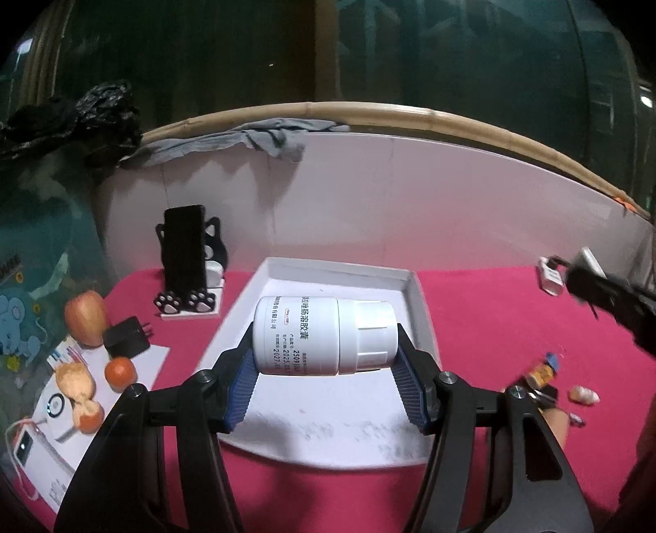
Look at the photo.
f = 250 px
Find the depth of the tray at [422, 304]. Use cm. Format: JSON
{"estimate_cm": 33.4}

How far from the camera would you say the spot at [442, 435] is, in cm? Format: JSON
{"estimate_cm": 5.1}

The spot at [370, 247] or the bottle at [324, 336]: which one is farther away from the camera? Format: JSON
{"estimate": "spot at [370, 247]"}

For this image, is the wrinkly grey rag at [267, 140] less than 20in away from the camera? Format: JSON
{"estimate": true}

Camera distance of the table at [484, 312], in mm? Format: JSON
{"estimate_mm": 362}

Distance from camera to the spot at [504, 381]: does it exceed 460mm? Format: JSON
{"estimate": false}

